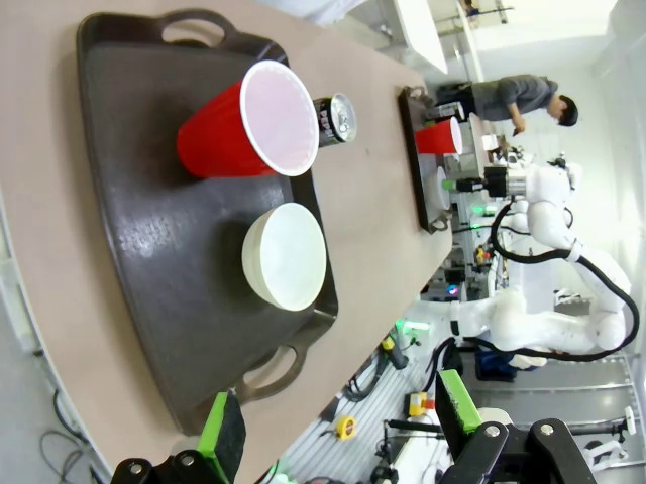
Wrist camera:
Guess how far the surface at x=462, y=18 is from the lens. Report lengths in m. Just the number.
2.951
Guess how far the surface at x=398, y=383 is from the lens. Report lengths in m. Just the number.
1.118
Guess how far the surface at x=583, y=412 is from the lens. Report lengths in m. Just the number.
2.724
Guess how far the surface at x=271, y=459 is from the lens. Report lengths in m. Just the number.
0.396
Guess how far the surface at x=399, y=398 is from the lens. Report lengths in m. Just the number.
1.116
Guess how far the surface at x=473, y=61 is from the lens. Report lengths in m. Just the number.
3.277
